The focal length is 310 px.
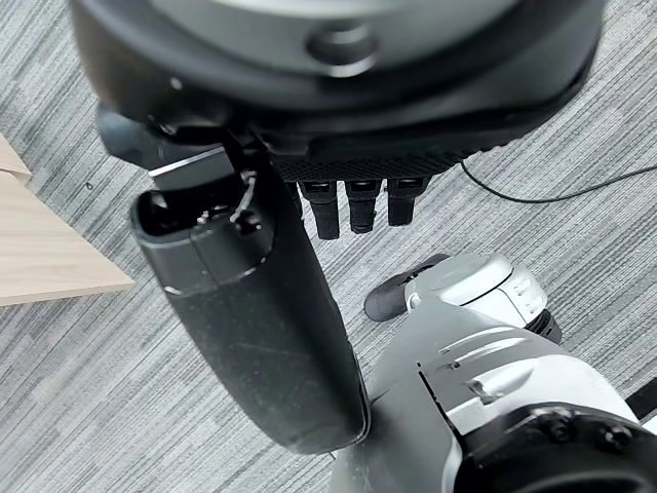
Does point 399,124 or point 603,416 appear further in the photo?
point 603,416

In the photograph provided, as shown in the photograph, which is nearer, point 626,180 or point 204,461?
point 626,180

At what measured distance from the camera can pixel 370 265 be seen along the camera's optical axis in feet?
1.769

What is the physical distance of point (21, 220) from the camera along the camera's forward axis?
53.6cm

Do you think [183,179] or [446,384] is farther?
[446,384]

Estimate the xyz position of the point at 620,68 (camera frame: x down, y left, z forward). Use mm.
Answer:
(-290, -446, 461)

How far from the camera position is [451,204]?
0.512m

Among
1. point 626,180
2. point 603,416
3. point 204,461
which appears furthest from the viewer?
point 204,461

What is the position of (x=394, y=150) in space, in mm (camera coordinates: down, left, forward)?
(-21, -13, 62)

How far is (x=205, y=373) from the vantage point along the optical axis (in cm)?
59.7

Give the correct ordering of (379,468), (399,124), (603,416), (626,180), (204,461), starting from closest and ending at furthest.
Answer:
(399,124) < (603,416) < (379,468) < (626,180) < (204,461)

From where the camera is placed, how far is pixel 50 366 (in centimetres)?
66.2

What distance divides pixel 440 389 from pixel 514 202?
1.594 feet

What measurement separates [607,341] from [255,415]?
0.609 metres

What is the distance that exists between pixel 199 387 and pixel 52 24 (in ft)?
2.690

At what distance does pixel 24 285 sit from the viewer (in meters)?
0.424

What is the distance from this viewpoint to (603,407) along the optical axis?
85 mm

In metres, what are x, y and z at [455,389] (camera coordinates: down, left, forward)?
(0.044, -0.042, 0.102)

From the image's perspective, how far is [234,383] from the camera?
76 millimetres

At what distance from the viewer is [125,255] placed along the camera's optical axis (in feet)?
2.034

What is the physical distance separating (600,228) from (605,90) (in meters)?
0.211

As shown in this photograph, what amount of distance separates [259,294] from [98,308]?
74.0 cm

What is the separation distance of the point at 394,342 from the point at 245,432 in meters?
0.532
